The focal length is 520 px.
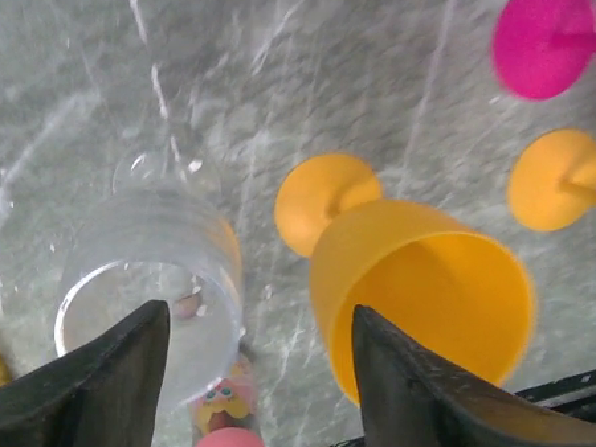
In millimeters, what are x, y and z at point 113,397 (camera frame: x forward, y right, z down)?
(95, -35, 33)

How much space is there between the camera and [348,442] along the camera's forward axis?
430 mm

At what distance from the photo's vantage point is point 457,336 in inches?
9.26

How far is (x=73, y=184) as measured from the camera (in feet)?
1.022

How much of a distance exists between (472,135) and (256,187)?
0.490ft

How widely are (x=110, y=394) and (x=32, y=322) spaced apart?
11.09 inches

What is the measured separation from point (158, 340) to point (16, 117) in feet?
0.733

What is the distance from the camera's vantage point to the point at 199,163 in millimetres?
324

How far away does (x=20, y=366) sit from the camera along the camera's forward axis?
342 millimetres

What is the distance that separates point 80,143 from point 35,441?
269 millimetres

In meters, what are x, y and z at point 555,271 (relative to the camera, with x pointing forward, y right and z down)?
(0.411, 0.199, 0.038)

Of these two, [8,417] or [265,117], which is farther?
[265,117]

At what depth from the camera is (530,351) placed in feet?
1.419

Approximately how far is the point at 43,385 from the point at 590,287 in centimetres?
43.9

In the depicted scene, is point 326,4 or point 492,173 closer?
point 326,4

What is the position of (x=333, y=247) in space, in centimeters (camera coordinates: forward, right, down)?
(22.0, 1.5, 1.1)

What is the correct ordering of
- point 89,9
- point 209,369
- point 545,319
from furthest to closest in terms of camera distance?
point 545,319
point 89,9
point 209,369

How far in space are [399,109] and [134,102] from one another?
0.543ft

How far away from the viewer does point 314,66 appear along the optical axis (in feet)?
1.053

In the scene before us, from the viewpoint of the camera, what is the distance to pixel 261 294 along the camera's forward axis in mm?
363

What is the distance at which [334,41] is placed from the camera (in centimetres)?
31.9

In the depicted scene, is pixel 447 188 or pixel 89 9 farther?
pixel 447 188

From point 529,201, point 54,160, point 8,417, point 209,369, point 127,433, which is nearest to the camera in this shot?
point 8,417
